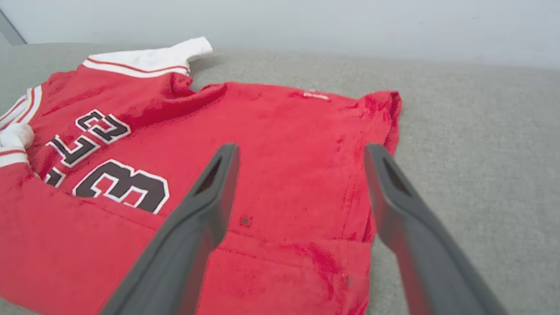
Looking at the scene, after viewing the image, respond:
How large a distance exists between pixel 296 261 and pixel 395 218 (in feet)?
0.397

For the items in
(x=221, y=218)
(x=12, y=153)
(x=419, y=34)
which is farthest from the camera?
(x=419, y=34)

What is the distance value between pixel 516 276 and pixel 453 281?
14.6cm

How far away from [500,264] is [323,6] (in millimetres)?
423

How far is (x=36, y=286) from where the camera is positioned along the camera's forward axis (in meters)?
0.209

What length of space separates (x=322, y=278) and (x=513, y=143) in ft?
0.580

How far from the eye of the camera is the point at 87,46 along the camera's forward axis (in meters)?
0.505

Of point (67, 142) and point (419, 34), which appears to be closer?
point (67, 142)

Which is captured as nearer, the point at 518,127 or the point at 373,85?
the point at 518,127

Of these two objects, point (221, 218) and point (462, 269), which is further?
point (221, 218)

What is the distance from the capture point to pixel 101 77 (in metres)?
0.369

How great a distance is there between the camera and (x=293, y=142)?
0.849 feet

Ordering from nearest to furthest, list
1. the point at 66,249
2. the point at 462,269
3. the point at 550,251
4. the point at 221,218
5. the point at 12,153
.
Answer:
the point at 462,269
the point at 221,218
the point at 550,251
the point at 66,249
the point at 12,153

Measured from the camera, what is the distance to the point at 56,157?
0.278 m

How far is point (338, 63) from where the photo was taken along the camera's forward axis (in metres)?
0.347

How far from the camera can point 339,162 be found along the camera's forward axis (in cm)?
23.6

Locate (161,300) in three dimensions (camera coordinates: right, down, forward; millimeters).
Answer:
(-23, 28, 64)

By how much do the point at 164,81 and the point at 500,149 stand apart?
29.3 centimetres

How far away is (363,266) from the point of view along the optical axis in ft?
0.562

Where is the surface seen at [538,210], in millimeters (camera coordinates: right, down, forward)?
(162, 34, 189)

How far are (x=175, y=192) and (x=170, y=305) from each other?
0.609 feet

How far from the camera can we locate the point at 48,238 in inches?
8.87

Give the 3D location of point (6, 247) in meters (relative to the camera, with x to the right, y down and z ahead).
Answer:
(-0.187, 0.061, 0.224)
